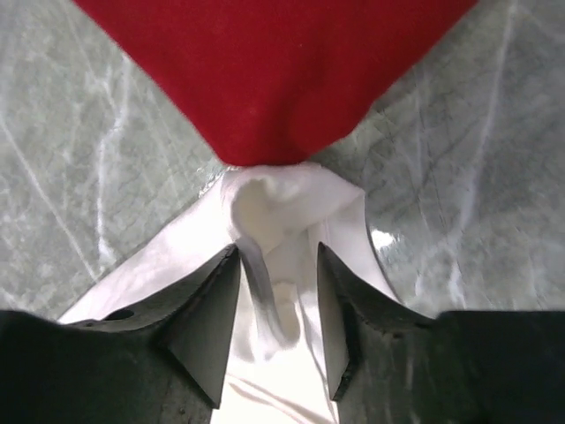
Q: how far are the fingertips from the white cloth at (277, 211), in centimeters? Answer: 1.8 cm
